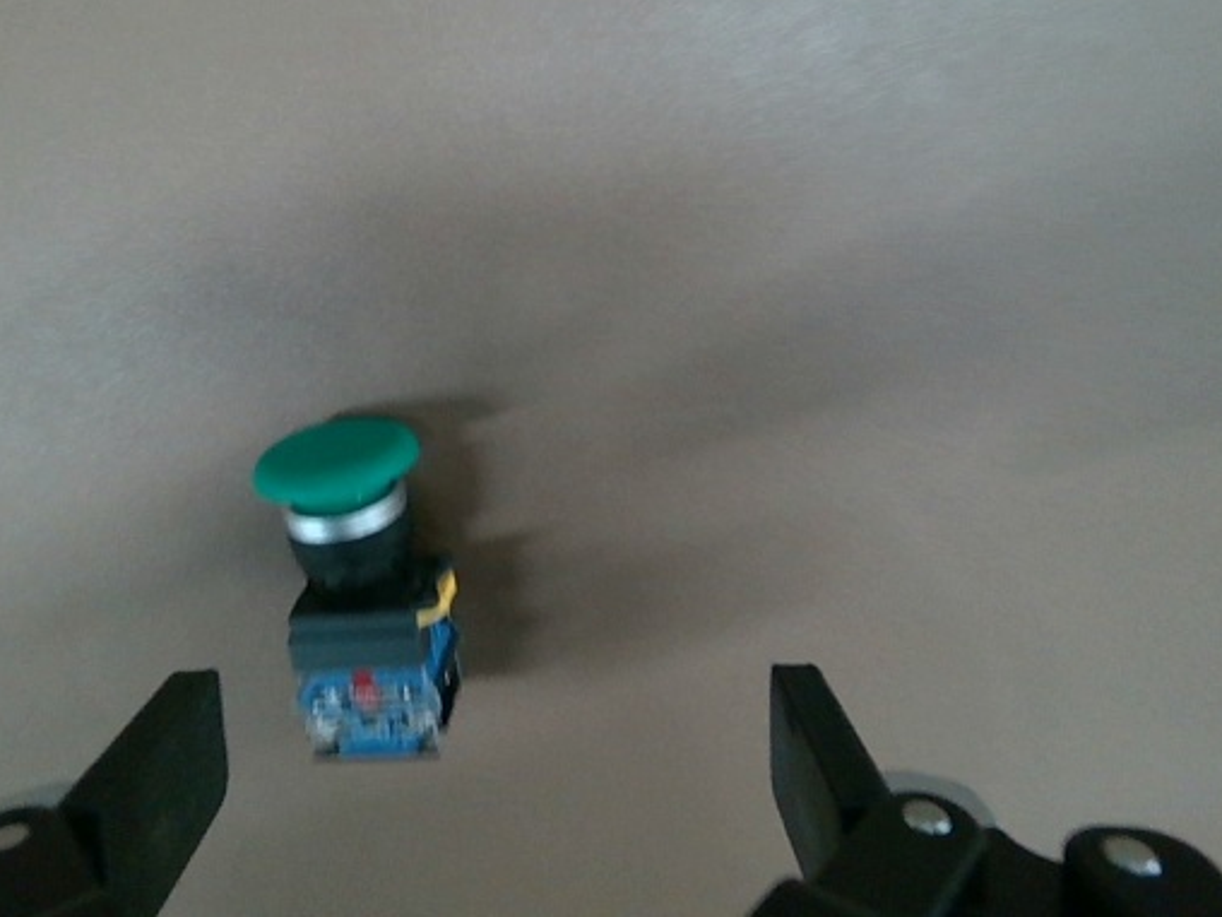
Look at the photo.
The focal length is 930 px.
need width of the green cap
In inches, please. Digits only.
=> 1.5
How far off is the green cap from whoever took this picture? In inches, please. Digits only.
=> 8.6
